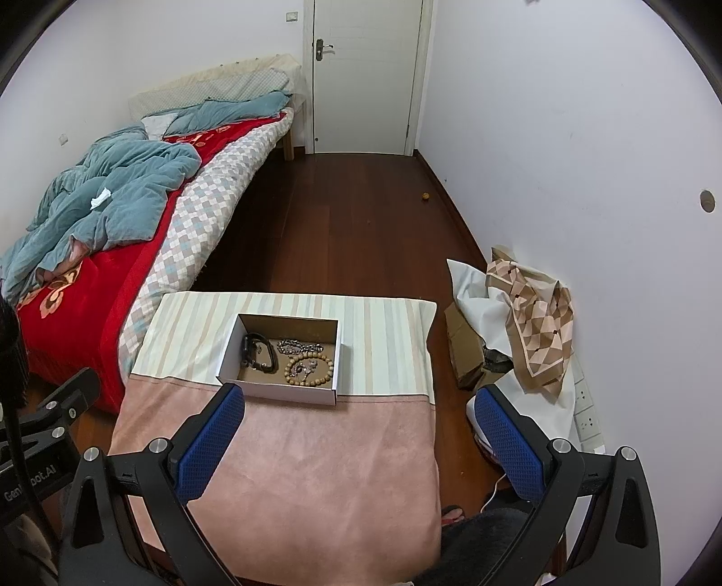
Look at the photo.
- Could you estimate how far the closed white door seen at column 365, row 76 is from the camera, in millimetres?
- 1562 mm.
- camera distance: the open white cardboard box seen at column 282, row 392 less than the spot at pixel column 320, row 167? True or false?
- true
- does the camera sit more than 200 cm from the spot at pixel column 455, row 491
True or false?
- false
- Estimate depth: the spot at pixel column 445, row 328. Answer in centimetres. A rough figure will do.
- Around 104 cm.
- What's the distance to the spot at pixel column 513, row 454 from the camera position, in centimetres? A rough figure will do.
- Depth: 7 cm.
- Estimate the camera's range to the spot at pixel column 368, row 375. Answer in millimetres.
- Somewhere near 449 mm.
